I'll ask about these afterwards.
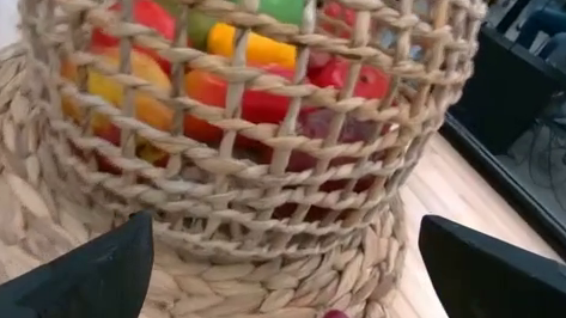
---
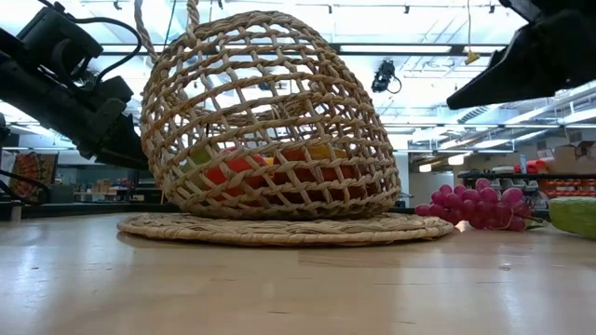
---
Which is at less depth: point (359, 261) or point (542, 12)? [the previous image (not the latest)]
Point (359, 261).
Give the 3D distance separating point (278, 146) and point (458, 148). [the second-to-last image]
Roughly 39.0 cm.
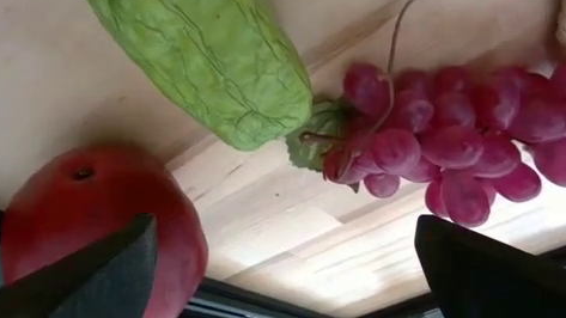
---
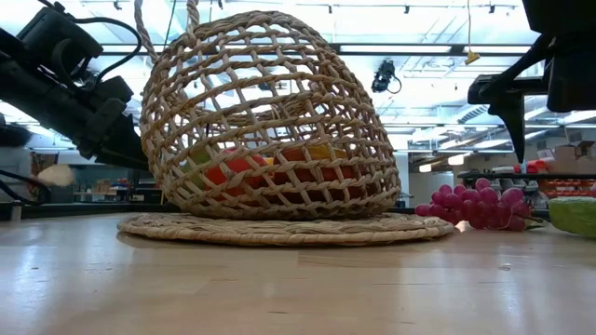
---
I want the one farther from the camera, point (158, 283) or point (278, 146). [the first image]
Point (158, 283).
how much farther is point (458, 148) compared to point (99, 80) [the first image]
Roughly 31.4 cm.
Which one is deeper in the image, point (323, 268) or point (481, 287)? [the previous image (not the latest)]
Point (323, 268).
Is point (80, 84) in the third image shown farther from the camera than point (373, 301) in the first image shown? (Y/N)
N.
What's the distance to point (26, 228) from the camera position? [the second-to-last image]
Roughly 12.8 cm.
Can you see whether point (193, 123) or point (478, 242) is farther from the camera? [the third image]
Point (193, 123).
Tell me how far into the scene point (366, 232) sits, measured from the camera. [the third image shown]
Roughly 29.8 cm.
